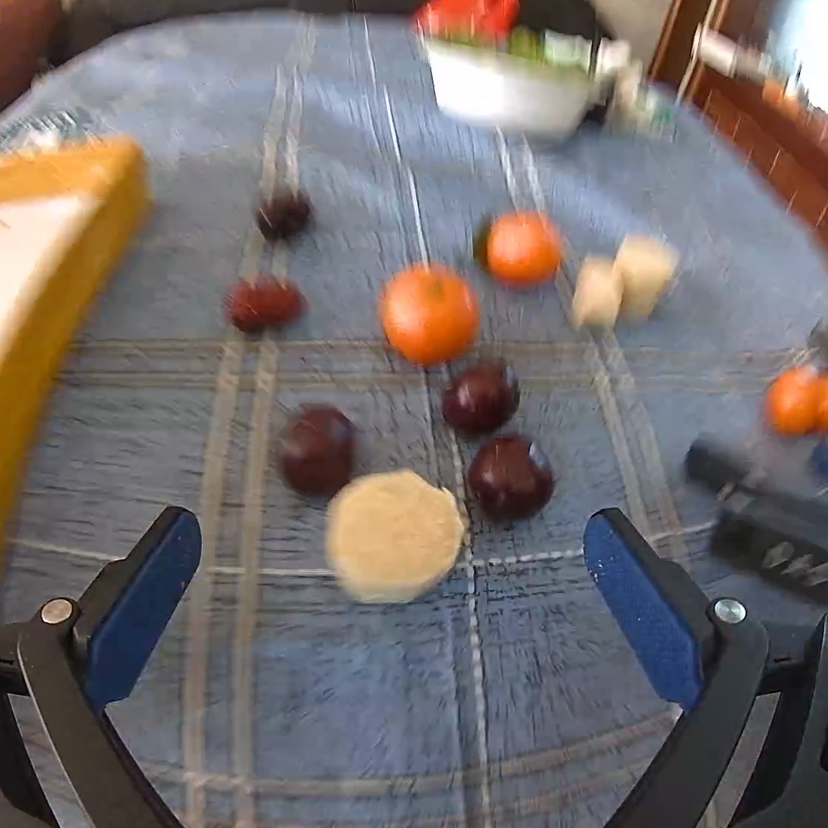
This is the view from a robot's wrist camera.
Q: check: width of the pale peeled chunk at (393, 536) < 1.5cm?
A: No.
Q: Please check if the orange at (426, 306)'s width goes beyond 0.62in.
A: Yes.
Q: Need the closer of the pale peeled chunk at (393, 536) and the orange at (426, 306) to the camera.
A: The pale peeled chunk.
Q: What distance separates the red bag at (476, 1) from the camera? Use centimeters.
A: 77.1cm.
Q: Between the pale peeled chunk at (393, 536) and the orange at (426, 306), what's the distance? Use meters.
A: 0.086m.
